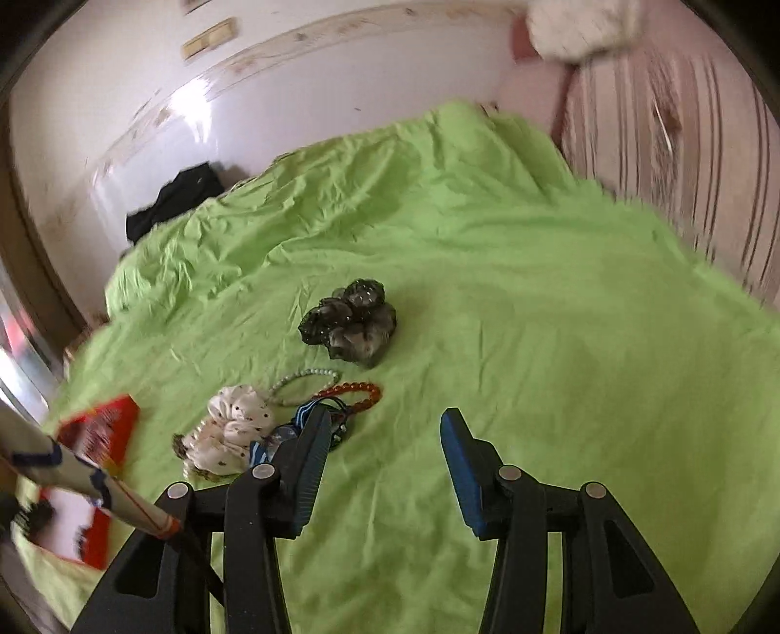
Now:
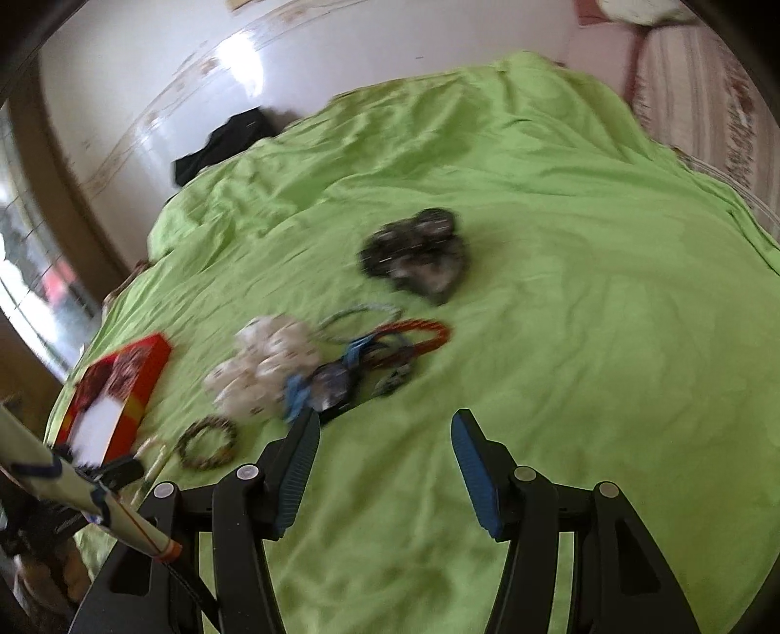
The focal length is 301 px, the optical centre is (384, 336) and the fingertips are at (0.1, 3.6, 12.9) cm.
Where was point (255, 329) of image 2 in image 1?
[220, 397]
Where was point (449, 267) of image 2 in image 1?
[378, 333]
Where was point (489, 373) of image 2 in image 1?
[414, 424]
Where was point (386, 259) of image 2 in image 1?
[324, 331]
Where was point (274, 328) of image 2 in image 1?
[236, 396]
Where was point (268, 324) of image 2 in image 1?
[231, 393]
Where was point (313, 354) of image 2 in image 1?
[268, 417]
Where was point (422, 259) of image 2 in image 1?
[354, 329]
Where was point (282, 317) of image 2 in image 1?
[242, 386]
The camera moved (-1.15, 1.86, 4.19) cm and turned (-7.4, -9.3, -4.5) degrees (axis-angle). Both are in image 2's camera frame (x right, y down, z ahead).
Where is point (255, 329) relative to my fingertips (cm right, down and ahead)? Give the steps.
Same point in image 1: (220, 397)
Lens distortion: too large to triangulate
Estimated depth ≈ 22.2 cm
Right of the camera ≈ -10.3 cm
Down from the camera ≈ -0.6 cm
Offset = (right, down, depth) - fingertips = (-10.3, -0.6, 22.2) - (0.1, 3.6, 12.9) = (-10.4, -4.2, 9.3) cm
Between the fingers? no
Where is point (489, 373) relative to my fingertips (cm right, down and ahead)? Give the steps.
Same point in image 1: (414, 424)
Lens distortion: too large to triangulate
Estimated depth ≈ 17.7 cm
Right of the camera ≈ 6.4 cm
Down from the camera ≈ 2.3 cm
Offset = (right, down, depth) - fingertips = (6.4, 2.3, 17.7) - (0.1, 3.6, 12.9) = (6.3, -1.3, 4.8) cm
Between the fingers? no
